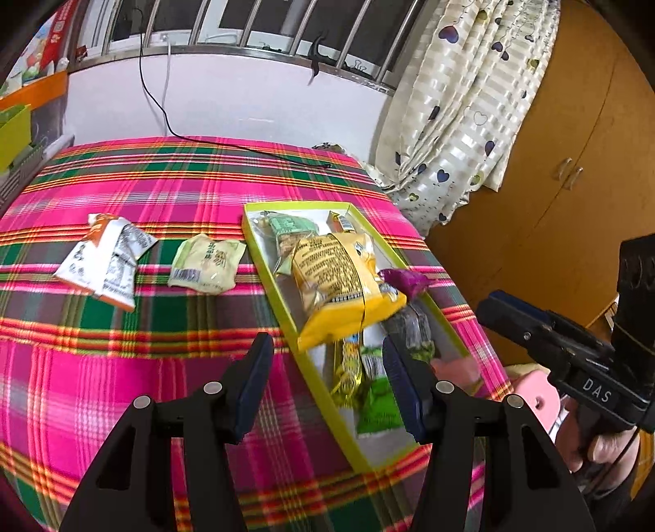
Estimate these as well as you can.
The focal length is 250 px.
Judging from the image, how far is the shallow green tray at [262, 249] from the pale green packet at [204, 264]? (Unit: meters)
0.057
Estimate the distance between the camera and the point at [237, 240]. (Unit: meters)
0.252
please estimate depth for the plaid-covered counter at [122, 368]
(Unit: meters)
0.136
What's the depth of the shallow green tray at [262, 249] in this frame? (Unit: meters)
0.235
Please tell me the depth of the pale green packet at [204, 264] as seen from the camera. (Unit: meters)
0.208
Which is nearest the camera out of the point at [123, 253] and the point at [500, 389]?
point at [123, 253]
Camera-to-point at [396, 369] range? (Unit: meters)
0.096
